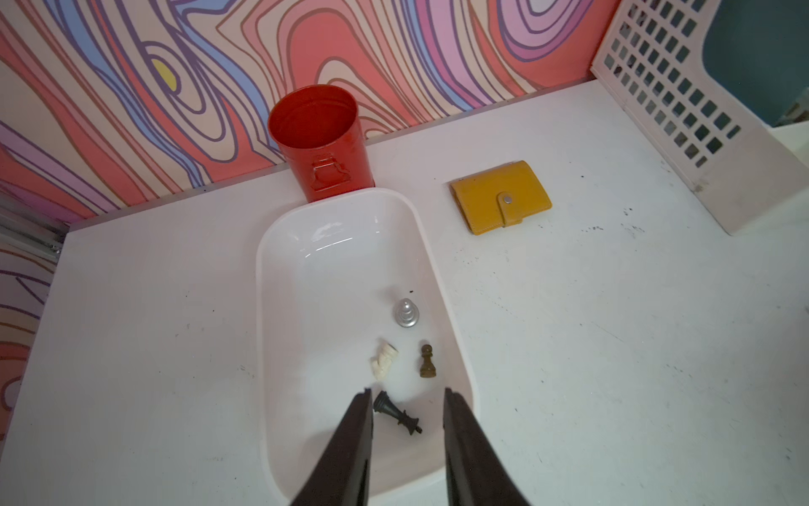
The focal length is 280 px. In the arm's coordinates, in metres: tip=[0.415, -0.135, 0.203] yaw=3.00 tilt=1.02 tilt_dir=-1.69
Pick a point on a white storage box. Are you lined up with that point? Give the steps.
White storage box: at (305, 246)
Spot straight below the gripper: (416, 423)
Error right in the image ≈ -0.122 m
Error up in the image ≈ 0.164 m
Image right, in the arm's axes = (cos(yaw), sin(yaw)) = (cos(3.00), sin(3.00)) = (-0.990, 0.141)
Image up, in the arm's axes = (-sin(yaw), cos(yaw)) = (-0.141, -0.990)
Move = error right × image right + error up × image up = -0.122 × (-0.990, 0.141) + 0.164 × (-0.141, -0.990) = (0.098, -0.180) m
Goal = tip + move = (0.415, -0.135) + (0.098, -0.180) = (0.513, -0.315) m
Distance to move = √(0.098² + (-0.180)²) = 0.205 m
Lined up (within 0.02 m)? 0.205 ≥ 0.02, so no
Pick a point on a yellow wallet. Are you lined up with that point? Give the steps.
Yellow wallet: at (501, 196)
Spot straight below the gripper: (416, 423)
Error right in the image ≈ 0.111 m
Error up in the image ≈ 0.224 m
Image right, in the arm's axes = (cos(yaw), sin(yaw)) = (cos(3.00), sin(3.00)) = (-0.990, 0.141)
Image up, in the arm's axes = (-sin(yaw), cos(yaw)) = (-0.141, -0.990)
Move = error right × image right + error up × image up = 0.111 × (-0.990, 0.141) + 0.224 × (-0.141, -0.990) = (-0.141, -0.206) m
Goal = tip + move = (0.415, -0.135) + (-0.141, -0.206) = (0.274, -0.341) m
Distance to move = √((-0.141)² + (-0.206)²) = 0.250 m
Lined up (within 0.02 m)? 0.250 ≥ 0.02, so no
